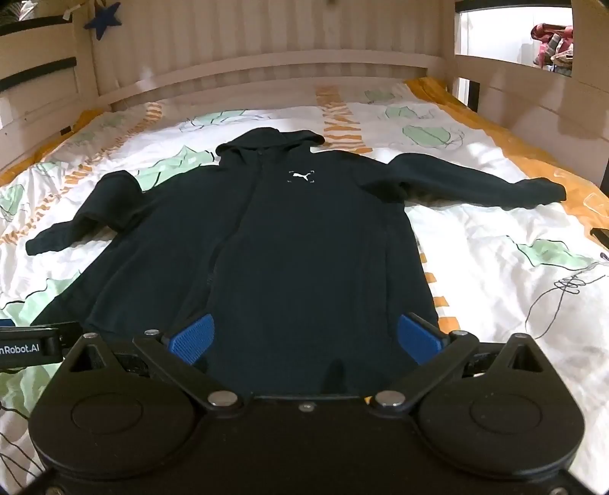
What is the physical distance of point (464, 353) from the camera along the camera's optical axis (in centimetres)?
7.3

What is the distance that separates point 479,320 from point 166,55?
5.015 ft

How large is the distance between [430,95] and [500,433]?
117.0cm

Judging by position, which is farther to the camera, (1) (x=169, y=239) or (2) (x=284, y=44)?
(2) (x=284, y=44)

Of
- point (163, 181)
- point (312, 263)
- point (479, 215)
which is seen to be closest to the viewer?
point (312, 263)

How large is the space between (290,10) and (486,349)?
4.544ft

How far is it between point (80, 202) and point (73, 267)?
0.275 meters

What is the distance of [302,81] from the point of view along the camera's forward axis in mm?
1094

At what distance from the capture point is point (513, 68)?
0.559 metres

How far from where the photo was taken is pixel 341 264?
11.31 inches

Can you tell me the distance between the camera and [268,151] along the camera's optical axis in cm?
53.2

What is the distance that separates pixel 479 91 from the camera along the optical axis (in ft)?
2.594

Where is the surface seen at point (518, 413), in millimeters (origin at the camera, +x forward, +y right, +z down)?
(41, 46, 35)

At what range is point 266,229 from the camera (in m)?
0.348

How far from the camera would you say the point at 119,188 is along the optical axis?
0.393m

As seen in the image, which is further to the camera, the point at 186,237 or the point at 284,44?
the point at 284,44

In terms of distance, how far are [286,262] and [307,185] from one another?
19.1 cm

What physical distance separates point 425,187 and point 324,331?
9.78 inches

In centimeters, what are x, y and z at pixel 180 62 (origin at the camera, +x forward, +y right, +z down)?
(104.1, -60.7, -90.2)

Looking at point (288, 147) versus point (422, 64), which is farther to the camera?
point (422, 64)

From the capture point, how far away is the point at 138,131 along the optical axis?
0.935m

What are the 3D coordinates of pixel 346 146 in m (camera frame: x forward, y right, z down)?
(0.588, 0.085, -0.228)

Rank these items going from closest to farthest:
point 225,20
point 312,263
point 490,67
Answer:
point 312,263
point 490,67
point 225,20
